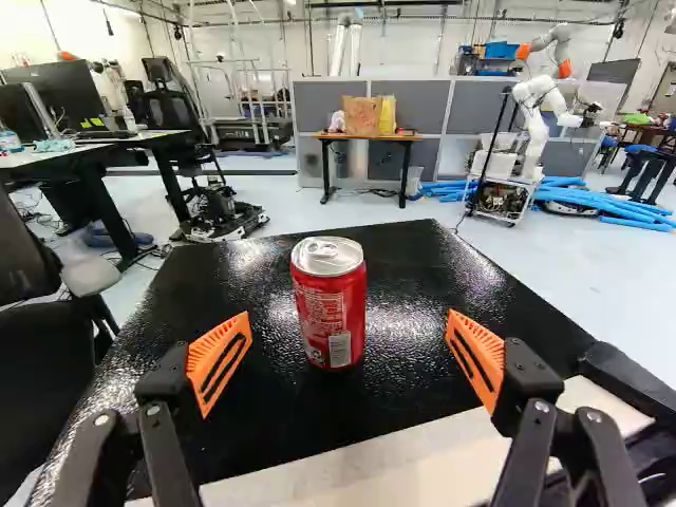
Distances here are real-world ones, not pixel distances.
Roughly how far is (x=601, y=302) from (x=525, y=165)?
1381 mm

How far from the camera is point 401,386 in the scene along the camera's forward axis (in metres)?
0.208

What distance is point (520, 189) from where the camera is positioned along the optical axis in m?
2.317

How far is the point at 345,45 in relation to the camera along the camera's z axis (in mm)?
2913

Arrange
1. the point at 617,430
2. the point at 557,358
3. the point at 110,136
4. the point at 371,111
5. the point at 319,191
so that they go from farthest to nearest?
1. the point at 319,191
2. the point at 371,111
3. the point at 110,136
4. the point at 557,358
5. the point at 617,430

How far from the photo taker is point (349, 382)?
21.0 centimetres

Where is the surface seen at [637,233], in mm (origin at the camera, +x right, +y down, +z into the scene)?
(2760, -285, 2320)

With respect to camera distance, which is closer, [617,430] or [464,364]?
[617,430]

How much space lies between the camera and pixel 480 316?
0.902 ft

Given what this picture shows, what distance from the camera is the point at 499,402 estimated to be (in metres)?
0.119

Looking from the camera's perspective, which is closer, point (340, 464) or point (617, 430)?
point (617, 430)

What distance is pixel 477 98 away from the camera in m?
2.581

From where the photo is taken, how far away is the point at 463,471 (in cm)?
15.7

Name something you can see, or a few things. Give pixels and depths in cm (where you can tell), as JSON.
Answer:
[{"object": "table", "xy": [364, 138]}, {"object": "red can", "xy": [329, 306], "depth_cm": 18.4}, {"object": "cardboard box", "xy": [361, 115], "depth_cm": 220.0}, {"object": "pale strip", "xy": [423, 459], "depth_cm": 16.2}]

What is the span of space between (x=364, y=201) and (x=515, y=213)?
154.0 centimetres

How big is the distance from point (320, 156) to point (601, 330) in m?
3.057

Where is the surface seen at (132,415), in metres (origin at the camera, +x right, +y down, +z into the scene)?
(-0.091, 0.064, 0.105)

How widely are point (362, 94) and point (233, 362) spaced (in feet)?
10.126
